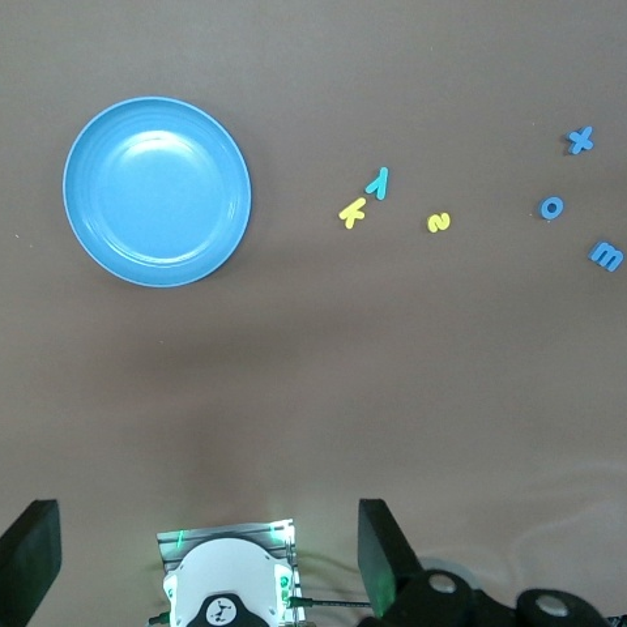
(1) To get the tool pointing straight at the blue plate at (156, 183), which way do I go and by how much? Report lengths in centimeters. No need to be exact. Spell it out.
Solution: Eight centimetres to the left, then eighteen centimetres up.
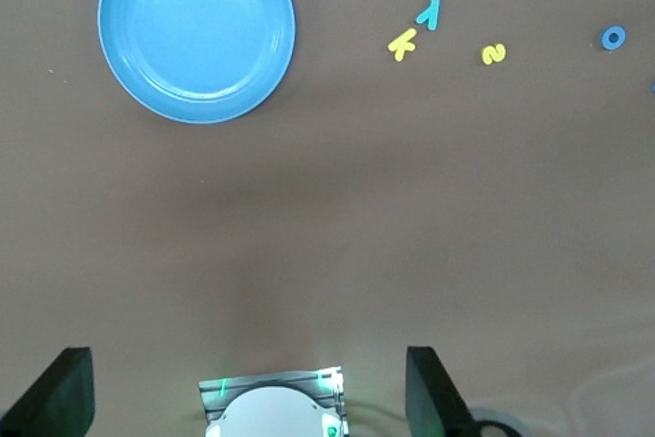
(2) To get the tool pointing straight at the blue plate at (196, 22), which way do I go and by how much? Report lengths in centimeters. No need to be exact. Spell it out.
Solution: Eight centimetres to the left, then seventeen centimetres up.
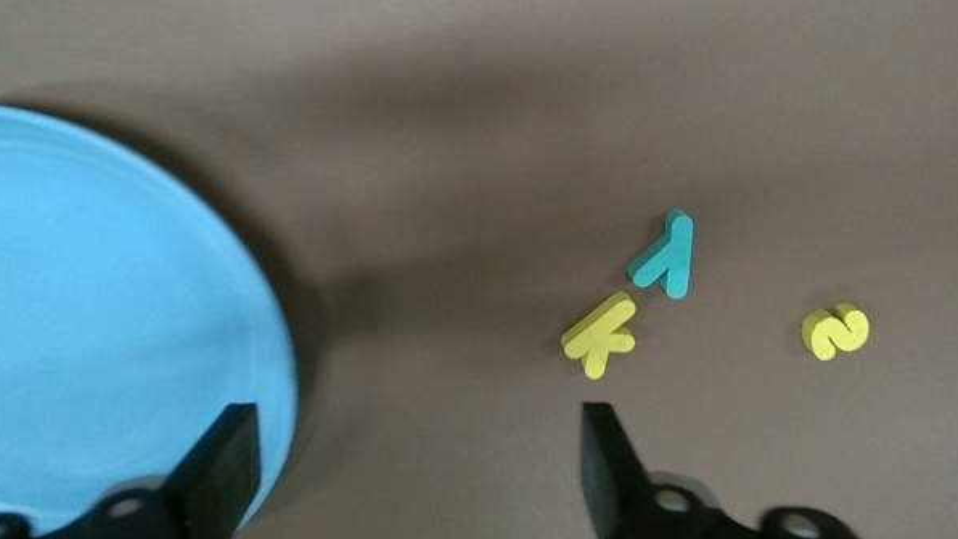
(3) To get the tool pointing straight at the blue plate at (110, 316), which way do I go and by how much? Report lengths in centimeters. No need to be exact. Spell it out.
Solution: Twelve centimetres to the left, then one centimetre up.
